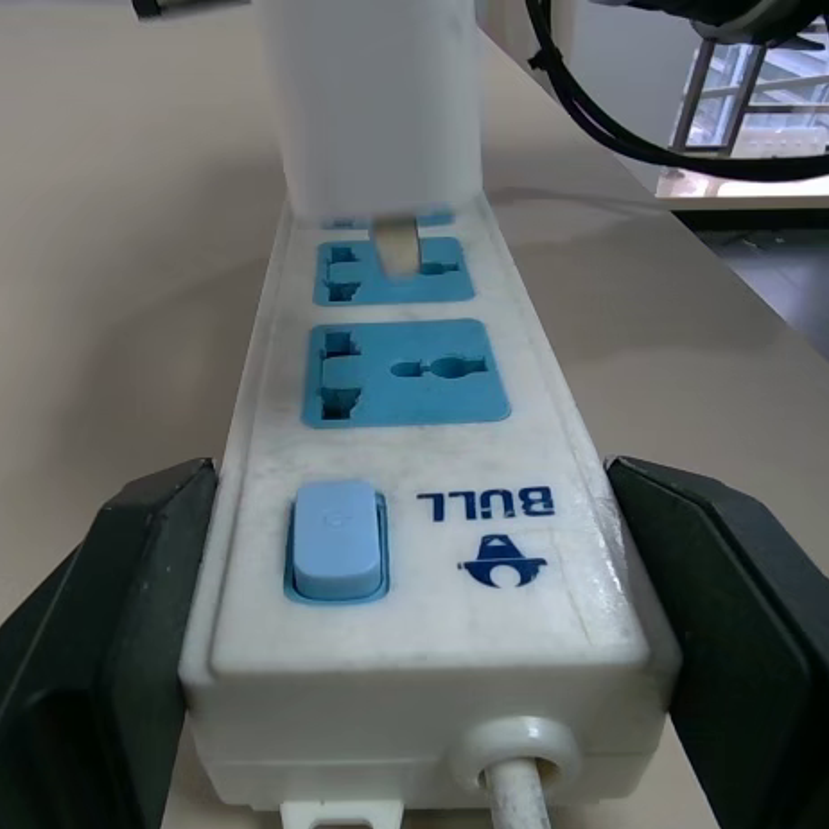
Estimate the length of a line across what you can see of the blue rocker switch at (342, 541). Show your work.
Actual size ≈ 1.1 cm
Endpoints: (291, 541), (384, 541)
Size in the image = 384 − 291 = 93 px
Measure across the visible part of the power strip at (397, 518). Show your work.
Actual size ≈ 5.7 cm
Endpoints: (202, 571), (599, 465)
Size in the image = √((599 − 202)² + (571 − 465)²) = 411 px
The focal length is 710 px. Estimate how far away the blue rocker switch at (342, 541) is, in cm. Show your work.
Depth = focal length × actual size ÷ size in the image = 710 × 1.1 ÷ 93 = 8.4 cm
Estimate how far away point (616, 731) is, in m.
0.082
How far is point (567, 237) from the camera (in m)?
0.260
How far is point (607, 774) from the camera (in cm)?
8.9
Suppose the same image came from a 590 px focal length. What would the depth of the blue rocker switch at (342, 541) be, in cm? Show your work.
Depth = focal length × actual size ÷ size in the image = 590 × 1.1 ÷ 93 = 7.0 cm
